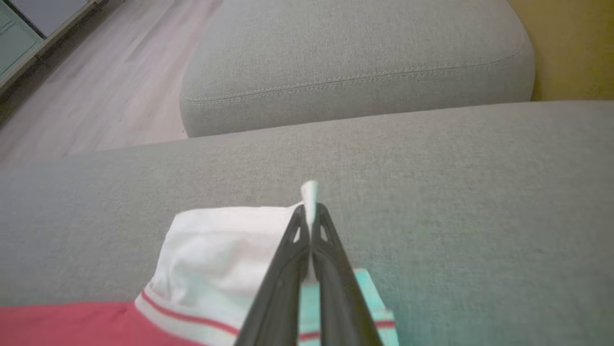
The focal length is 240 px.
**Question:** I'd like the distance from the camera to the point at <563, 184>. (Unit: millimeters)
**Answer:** 153

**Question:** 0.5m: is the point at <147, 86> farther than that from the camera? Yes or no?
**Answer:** Yes.

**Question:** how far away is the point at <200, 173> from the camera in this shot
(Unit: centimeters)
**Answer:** 22.7

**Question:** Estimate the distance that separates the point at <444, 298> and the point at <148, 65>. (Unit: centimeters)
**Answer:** 163.1

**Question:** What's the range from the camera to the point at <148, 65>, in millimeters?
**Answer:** 1243

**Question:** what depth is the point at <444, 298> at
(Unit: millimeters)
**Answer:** 130

